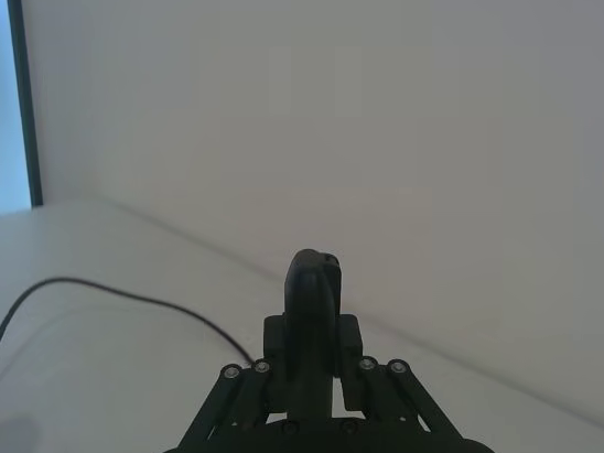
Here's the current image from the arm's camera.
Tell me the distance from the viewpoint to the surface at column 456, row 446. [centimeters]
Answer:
Approximately 10.4 cm.
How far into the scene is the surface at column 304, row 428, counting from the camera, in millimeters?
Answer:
Approximately 110 mm.
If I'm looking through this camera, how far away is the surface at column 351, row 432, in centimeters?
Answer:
I'd say 10.8 cm.
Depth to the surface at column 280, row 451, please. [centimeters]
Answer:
Its depth is about 10.3 cm.
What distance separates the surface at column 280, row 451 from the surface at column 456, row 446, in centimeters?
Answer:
Roughly 4.3 cm in a straight line.
